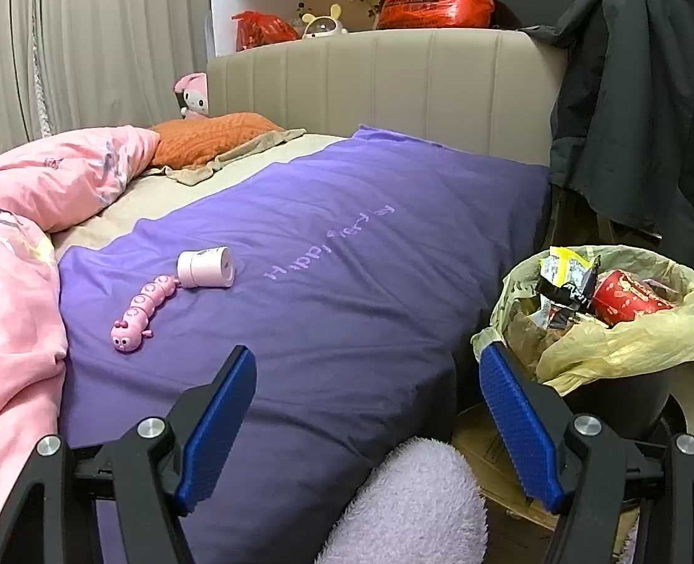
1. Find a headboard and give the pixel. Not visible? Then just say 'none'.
(389, 90)
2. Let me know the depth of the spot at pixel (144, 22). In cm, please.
164.2 centimetres
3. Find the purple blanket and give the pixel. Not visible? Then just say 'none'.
(308, 308)
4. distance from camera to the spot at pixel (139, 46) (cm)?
169.7 centimetres
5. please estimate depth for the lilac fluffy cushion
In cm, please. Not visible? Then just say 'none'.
24.7 centimetres
